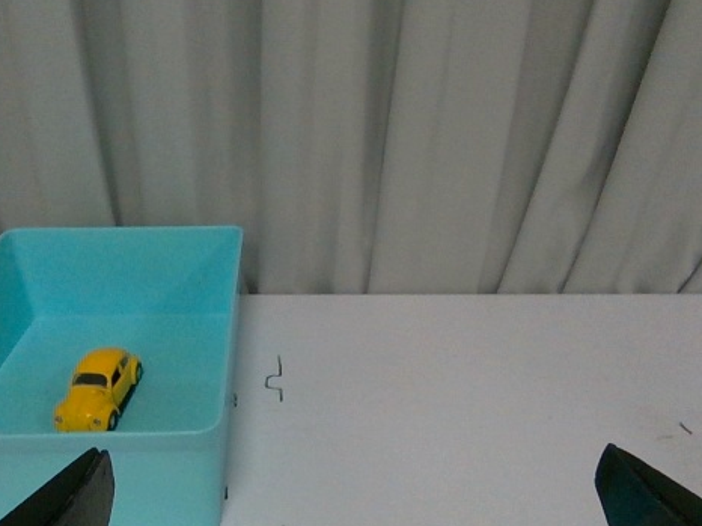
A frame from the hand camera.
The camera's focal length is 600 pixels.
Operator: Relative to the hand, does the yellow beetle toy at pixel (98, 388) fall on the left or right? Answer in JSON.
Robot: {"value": "left"}
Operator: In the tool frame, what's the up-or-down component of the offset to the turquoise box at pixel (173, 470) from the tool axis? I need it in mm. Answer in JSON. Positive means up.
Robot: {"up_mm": -178}
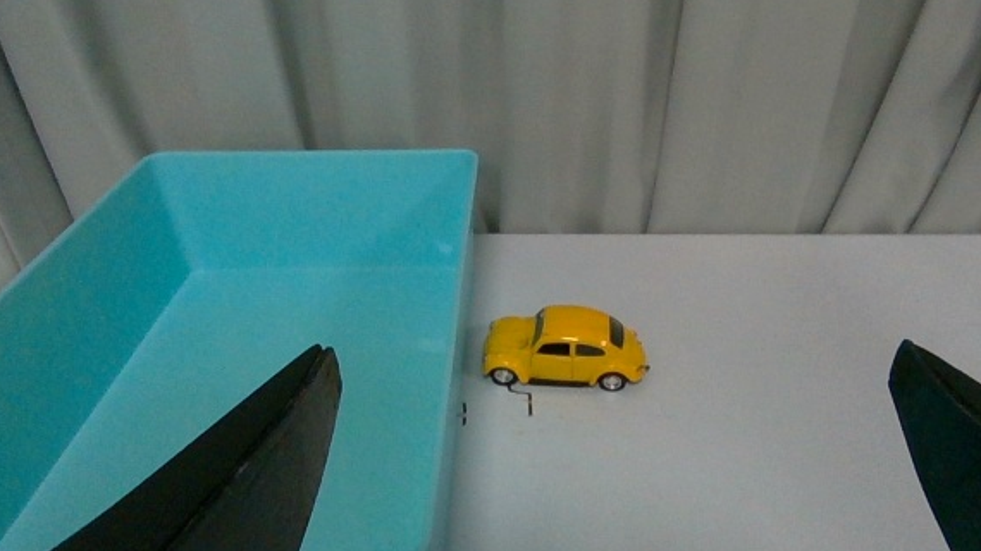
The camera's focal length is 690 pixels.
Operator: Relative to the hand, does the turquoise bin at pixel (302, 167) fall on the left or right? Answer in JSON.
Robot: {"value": "left"}
